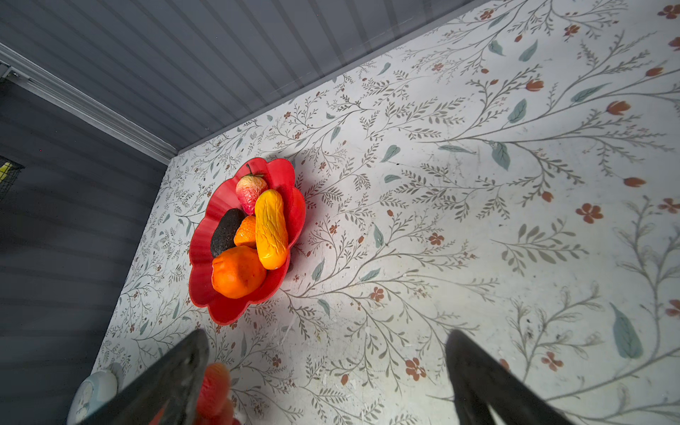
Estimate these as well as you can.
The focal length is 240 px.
how far forward along the gripper's pointing direction is the fruit bowl located at (205, 294) relative to the finger tips

22.3 centimetres

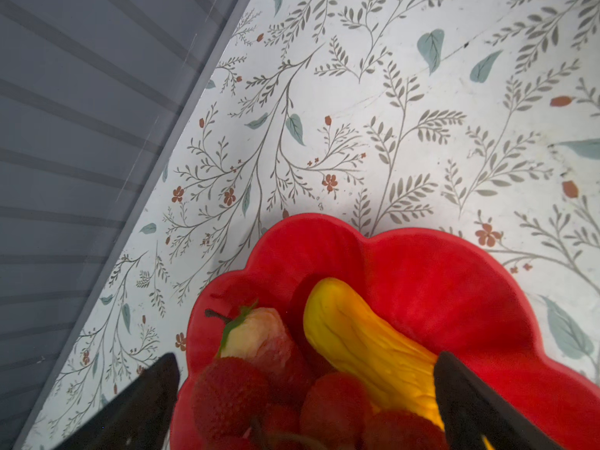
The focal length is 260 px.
how far forward along the gripper's pointing direction is the pale pointed fruit located at (255, 339) relative to the finger tips

5.7 centimetres

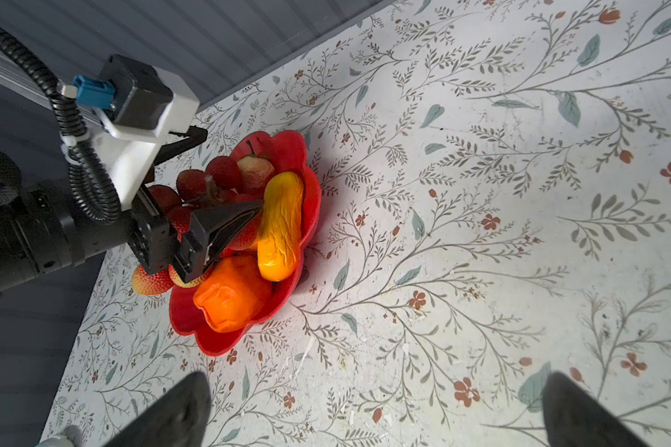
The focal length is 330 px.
how far forward along the gripper's pointing direction is the big orange relative to the finger tips

19.8 centimetres

